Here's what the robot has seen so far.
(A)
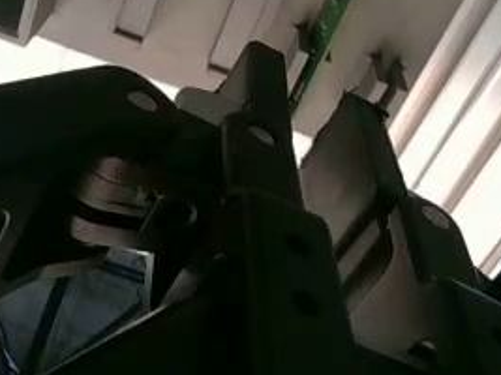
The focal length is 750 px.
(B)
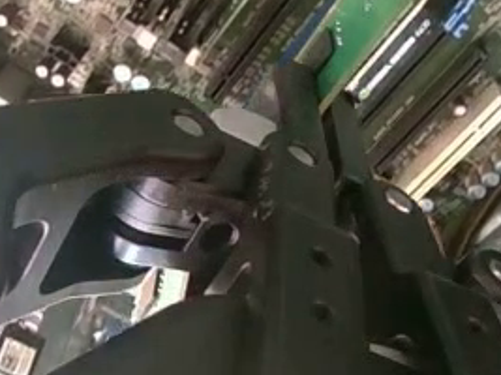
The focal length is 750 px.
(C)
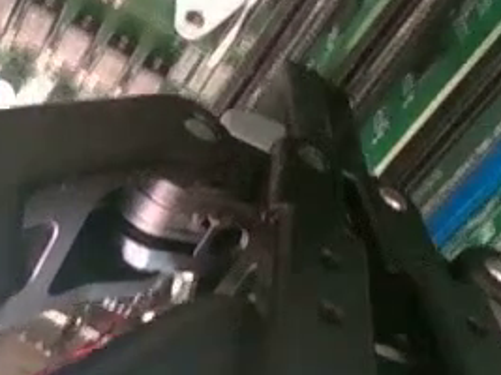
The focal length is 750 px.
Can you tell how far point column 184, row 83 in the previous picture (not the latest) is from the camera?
Estimated at 0.340m.
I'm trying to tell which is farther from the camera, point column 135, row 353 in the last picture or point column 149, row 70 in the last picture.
Point column 149, row 70 in the last picture is the farther one.
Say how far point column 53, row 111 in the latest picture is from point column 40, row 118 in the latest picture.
~0.003m
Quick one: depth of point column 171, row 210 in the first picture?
Around 0.115m.
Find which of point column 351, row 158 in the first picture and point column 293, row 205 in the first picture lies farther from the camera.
Point column 351, row 158 in the first picture, it's more distant.
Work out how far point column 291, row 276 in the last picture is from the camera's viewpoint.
Close to 0.091m.
